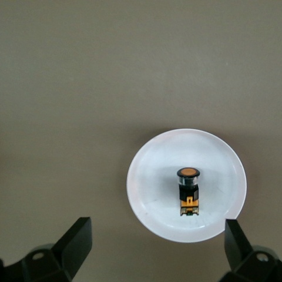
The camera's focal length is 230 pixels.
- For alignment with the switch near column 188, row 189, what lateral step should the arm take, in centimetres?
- right: 3.2 cm
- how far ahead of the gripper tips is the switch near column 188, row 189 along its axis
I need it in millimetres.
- 168 mm
